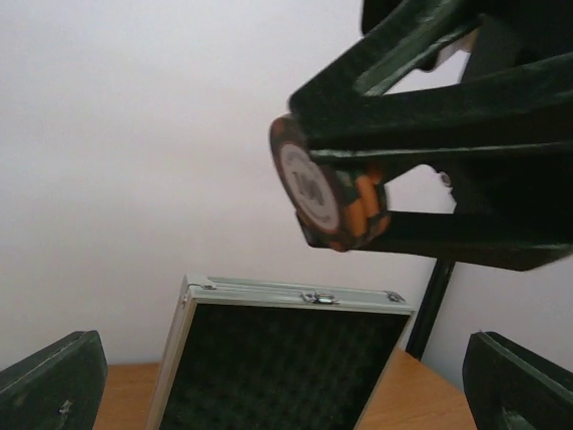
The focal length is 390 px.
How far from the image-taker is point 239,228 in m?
0.584

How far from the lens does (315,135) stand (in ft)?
0.262

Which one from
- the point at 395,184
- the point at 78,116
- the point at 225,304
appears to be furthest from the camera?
the point at 395,184

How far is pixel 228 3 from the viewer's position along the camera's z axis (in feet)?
1.594

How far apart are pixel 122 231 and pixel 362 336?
32.6cm

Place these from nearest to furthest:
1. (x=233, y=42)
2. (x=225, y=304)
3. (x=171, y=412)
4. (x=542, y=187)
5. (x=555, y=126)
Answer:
1. (x=555, y=126)
2. (x=542, y=187)
3. (x=225, y=304)
4. (x=171, y=412)
5. (x=233, y=42)

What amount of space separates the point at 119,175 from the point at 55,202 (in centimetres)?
7.8

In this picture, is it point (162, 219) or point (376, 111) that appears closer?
point (376, 111)

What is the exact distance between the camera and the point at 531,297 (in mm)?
732

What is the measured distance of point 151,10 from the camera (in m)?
0.445

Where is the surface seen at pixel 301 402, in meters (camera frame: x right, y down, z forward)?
(0.013, 0.173, 0.359)

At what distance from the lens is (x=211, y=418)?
32.2 centimetres

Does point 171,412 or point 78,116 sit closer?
point 171,412

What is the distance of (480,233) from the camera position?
0.116m

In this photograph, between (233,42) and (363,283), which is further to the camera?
(363,283)

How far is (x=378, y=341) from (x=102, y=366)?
305mm

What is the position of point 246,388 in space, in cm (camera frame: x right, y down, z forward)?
(-3.3, 14.4, 32.4)

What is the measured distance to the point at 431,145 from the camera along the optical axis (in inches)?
3.10

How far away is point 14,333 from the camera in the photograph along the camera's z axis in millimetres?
465

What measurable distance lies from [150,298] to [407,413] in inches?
17.38

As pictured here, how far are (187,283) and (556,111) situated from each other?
0.239 metres

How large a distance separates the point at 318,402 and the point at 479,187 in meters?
0.306

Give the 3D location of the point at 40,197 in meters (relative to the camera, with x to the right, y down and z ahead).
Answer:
(-0.281, -0.020, 0.440)
